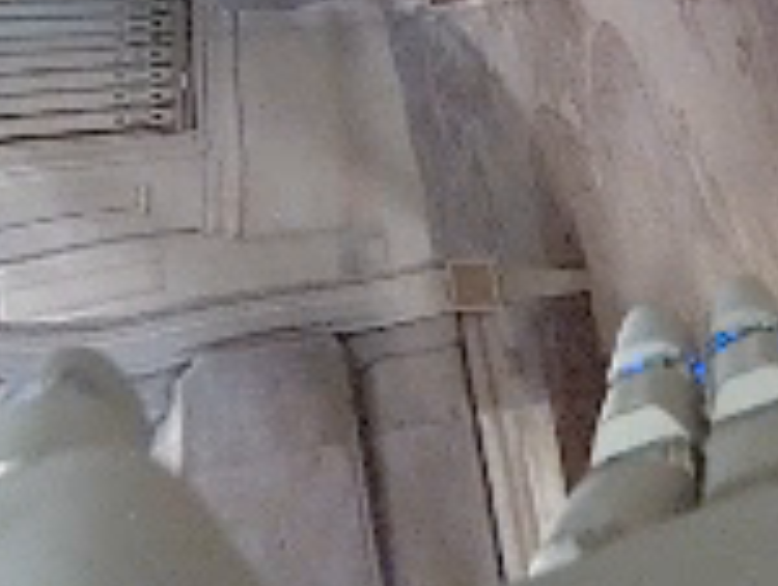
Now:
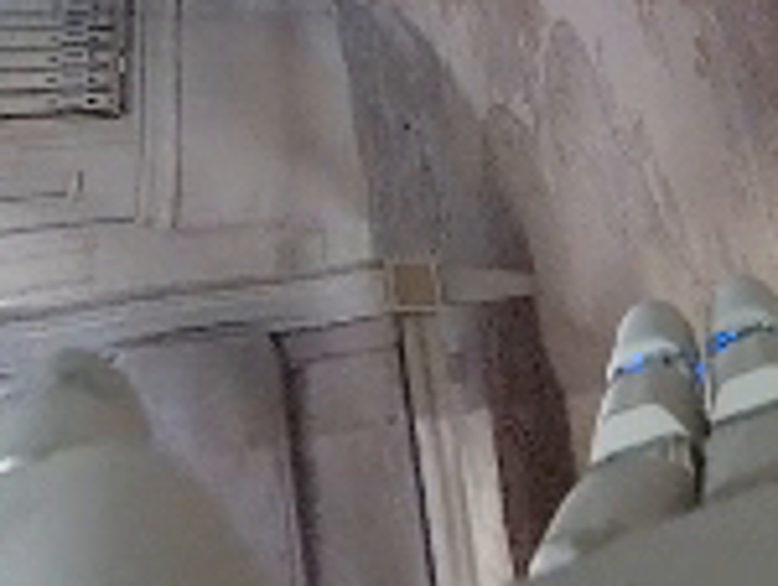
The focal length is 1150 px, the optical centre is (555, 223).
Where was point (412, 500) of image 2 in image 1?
[479, 492]
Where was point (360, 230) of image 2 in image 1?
[419, 233]
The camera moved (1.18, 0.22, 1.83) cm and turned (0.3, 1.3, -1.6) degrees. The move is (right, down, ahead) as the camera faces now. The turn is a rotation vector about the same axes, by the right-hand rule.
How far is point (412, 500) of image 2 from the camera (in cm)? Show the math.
Match in image 1: (479, 492)
Lens distortion: small, but non-square pixels can throw off triangulation
Depth by eye ≈ 48.2 cm
